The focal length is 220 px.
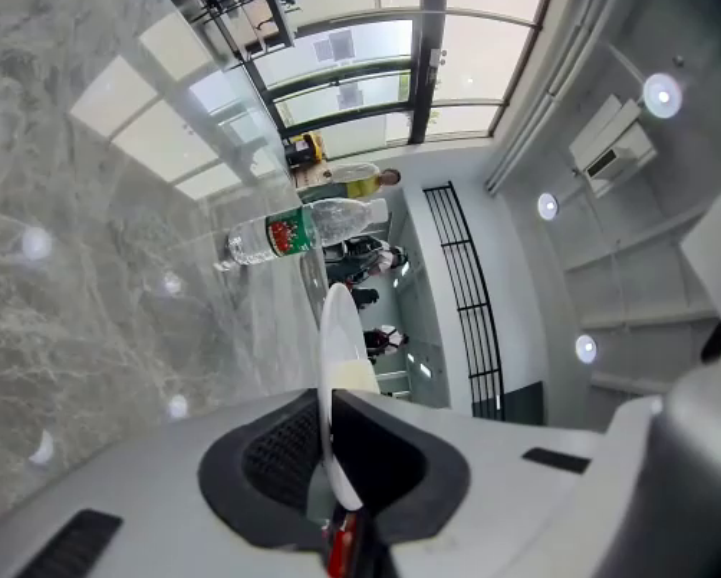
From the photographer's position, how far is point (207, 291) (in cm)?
21.7

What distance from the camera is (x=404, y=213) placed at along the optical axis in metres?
6.073

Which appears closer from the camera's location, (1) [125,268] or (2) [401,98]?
(1) [125,268]

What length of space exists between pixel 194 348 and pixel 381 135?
482.8 cm

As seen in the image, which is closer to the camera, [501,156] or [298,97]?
[298,97]

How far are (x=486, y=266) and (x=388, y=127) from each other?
3.708 m

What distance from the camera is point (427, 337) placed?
18.043 ft

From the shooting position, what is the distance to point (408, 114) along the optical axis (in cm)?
339.7

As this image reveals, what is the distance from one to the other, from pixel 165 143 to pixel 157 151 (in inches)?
0.88

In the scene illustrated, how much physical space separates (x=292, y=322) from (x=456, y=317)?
15.779 ft

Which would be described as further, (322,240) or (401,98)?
(401,98)

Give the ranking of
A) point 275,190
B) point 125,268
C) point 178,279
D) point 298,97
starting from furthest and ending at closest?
1. point 298,97
2. point 275,190
3. point 178,279
4. point 125,268

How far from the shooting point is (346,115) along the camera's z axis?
313.9 cm

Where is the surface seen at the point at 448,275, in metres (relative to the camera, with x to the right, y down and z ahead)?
(1.992, -0.295, 4.806)

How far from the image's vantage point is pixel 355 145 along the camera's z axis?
12.858 feet

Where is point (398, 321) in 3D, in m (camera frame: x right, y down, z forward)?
(1.261, 1.064, 7.158)

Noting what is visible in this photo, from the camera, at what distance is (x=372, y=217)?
0.930 feet

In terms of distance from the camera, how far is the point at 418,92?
9.438ft

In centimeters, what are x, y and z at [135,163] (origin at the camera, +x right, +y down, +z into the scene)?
(-20.6, -11.9, 11.8)

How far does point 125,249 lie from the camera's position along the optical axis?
0.373ft

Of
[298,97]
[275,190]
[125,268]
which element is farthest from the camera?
[298,97]

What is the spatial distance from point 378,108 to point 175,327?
173.05 inches

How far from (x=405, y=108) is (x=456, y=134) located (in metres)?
1.525
